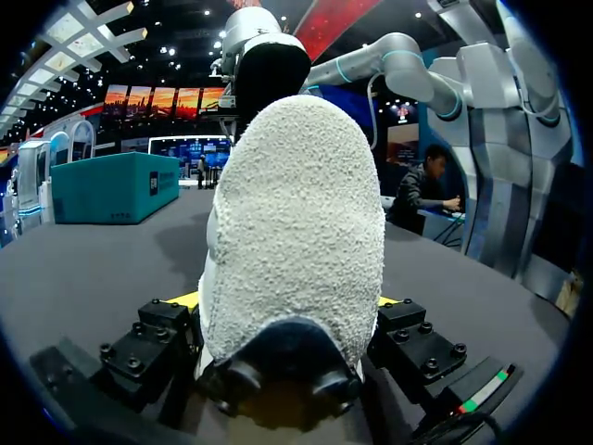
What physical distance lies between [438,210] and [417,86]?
98.2 cm

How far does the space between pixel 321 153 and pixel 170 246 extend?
255 millimetres

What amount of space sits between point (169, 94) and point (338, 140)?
21.550ft

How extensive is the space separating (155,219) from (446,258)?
57.4 centimetres

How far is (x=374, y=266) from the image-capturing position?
5.9 cm

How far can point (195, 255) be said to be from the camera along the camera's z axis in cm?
22.3

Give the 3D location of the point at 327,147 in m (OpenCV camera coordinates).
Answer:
(0.012, -0.025, 0.061)

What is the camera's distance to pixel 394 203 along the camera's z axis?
145.0 cm

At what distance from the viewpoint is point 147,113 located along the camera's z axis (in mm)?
3993

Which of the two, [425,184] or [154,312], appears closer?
[154,312]

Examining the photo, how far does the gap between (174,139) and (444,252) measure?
6.116 metres

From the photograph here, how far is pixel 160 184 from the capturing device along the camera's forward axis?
0.426 metres

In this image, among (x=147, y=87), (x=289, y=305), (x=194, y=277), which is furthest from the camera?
(x=147, y=87)

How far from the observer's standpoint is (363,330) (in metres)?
0.056

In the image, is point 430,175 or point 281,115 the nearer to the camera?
point 281,115

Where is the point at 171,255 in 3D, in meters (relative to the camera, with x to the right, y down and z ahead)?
(-0.148, 0.042, 0.211)

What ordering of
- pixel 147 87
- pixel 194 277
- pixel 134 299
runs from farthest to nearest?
1. pixel 147 87
2. pixel 194 277
3. pixel 134 299

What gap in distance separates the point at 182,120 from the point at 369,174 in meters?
6.156

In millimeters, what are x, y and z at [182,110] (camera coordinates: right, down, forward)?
(-3145, -3237, 4404)

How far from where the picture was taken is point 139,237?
0.800 ft

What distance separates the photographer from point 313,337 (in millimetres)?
49

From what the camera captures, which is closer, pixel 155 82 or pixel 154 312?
pixel 154 312

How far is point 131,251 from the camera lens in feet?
0.646
